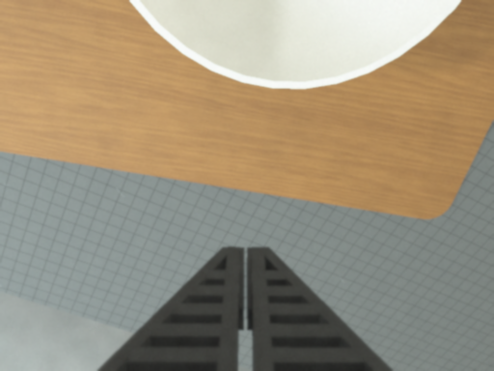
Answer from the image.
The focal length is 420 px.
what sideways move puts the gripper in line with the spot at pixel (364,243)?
3.4 inches to the right.
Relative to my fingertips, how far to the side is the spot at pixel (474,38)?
5.2 inches to the right.
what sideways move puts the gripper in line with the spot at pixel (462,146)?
5.5 inches to the right.
